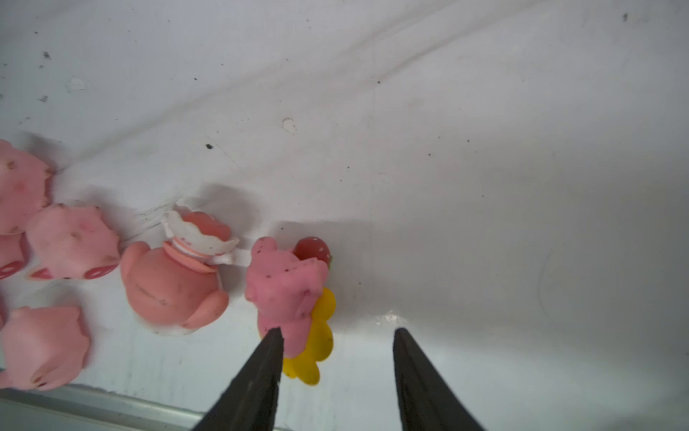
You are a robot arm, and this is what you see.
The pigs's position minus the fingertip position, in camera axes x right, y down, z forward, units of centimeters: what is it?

(-13.6, -3.1, 3.0)

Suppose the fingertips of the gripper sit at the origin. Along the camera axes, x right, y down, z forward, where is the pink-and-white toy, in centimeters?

(-7.7, -1.4, 2.3)

